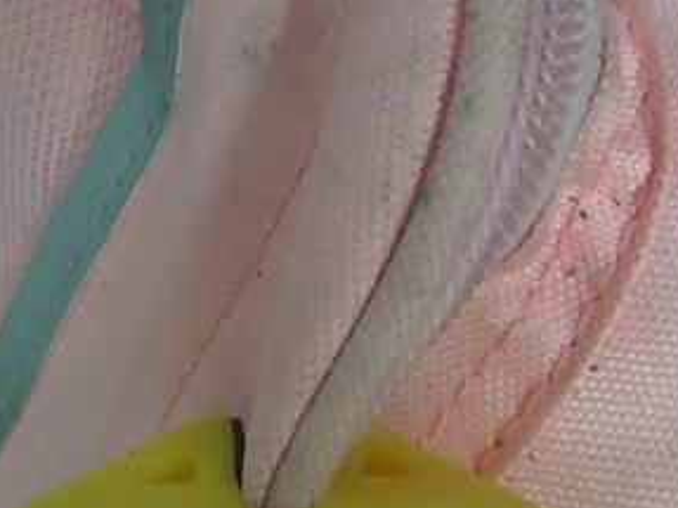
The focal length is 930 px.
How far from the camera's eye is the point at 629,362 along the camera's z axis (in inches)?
3.56

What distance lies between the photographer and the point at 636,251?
90 millimetres

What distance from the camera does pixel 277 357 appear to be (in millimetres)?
79

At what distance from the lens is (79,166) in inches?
4.14

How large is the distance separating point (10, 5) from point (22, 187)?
0.071 ft

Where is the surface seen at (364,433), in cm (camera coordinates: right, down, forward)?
(0.2, 1.4, 7.9)

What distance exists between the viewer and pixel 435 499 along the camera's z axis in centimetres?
7.7

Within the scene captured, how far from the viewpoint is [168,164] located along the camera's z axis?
0.099 meters

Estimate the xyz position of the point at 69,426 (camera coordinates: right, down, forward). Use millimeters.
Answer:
(-31, 20, 109)

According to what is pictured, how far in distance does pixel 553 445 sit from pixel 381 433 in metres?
0.017

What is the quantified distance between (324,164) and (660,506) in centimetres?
4.5

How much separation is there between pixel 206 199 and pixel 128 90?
16 mm

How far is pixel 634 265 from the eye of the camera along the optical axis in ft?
0.294

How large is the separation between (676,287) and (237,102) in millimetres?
45

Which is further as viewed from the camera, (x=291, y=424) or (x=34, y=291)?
(x=34, y=291)

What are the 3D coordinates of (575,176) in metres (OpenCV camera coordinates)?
(0.022, -0.007, 0.088)

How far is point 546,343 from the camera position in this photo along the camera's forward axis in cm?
9.1

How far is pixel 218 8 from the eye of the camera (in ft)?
0.304
